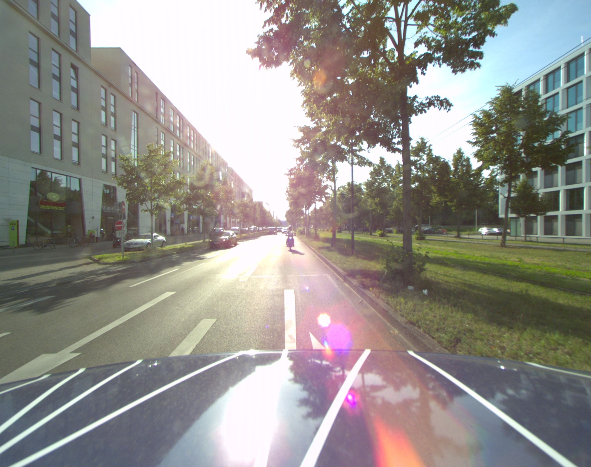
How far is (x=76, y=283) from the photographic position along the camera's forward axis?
798cm

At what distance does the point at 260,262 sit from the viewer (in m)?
11.9

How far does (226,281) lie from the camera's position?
7811 mm

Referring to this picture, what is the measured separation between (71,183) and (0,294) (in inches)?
924

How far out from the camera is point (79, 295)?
6.40 meters

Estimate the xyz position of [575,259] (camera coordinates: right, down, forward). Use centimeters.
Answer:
(1266, 115, 1163)

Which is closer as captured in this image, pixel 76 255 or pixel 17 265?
pixel 17 265

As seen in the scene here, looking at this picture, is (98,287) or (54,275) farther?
(54,275)

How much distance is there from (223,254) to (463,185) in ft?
109

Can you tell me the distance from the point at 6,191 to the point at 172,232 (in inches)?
1097

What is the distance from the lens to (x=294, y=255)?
14.3 metres

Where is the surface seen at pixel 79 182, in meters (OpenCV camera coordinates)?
(-22.94, -5.36, 24.63)

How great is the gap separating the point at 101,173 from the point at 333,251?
29224mm

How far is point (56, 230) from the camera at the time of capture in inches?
888

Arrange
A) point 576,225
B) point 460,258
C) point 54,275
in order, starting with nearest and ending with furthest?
point 54,275, point 460,258, point 576,225

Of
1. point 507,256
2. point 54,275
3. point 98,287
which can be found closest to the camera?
point 98,287

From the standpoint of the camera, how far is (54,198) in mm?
21787

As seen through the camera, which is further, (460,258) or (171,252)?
(171,252)

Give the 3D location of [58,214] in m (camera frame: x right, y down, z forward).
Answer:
(-23.80, -1.95, 23.31)

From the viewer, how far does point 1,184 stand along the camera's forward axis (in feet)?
57.7

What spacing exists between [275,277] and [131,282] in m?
4.85

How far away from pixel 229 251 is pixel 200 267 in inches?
299

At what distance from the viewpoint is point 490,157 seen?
16253mm
